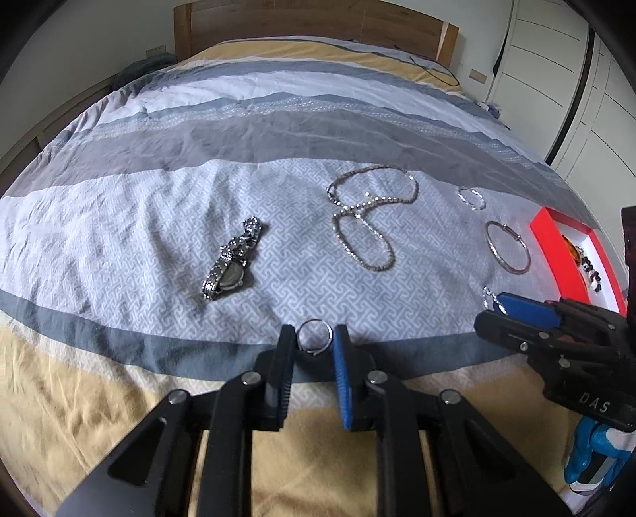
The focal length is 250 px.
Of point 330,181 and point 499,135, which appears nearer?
point 330,181

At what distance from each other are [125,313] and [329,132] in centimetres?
28.8

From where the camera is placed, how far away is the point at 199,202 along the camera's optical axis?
18.2 centimetres

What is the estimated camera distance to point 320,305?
0.14m

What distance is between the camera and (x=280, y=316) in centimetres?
13.6

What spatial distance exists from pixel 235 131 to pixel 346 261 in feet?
0.78

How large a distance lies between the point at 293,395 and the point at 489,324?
4.75 inches

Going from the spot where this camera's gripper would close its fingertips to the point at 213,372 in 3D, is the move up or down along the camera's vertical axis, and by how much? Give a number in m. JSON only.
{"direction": "down", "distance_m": 0.021}

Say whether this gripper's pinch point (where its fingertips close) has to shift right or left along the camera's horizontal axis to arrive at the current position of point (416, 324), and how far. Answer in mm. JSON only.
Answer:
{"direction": "right", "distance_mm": 62}

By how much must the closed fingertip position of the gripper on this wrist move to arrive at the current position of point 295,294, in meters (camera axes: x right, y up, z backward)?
(-0.011, 0.019, -0.014)

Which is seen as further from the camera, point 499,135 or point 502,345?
point 499,135

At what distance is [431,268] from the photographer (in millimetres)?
163

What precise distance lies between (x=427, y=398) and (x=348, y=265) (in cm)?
10.1

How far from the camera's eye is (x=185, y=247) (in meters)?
0.16

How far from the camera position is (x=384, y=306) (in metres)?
0.14

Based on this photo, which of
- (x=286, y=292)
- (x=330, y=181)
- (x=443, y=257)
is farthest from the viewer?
(x=330, y=181)

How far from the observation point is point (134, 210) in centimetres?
17.4

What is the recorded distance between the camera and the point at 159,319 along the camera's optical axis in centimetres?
12.4

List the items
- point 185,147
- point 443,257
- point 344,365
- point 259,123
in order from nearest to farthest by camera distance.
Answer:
point 344,365 → point 443,257 → point 185,147 → point 259,123

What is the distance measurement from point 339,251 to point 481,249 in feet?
0.46

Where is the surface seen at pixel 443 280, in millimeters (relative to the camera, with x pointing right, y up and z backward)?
(93, -9, -159)

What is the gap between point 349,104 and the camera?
0.36m

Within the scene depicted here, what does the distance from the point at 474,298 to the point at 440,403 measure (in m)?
0.12

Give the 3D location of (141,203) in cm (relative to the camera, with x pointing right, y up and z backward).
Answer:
(-16.1, 6.0, -18.0)

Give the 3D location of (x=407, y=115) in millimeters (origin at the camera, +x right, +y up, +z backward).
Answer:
(179, 293, -380)

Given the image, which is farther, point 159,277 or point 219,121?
point 219,121

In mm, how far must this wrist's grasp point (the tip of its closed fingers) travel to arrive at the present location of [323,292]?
26
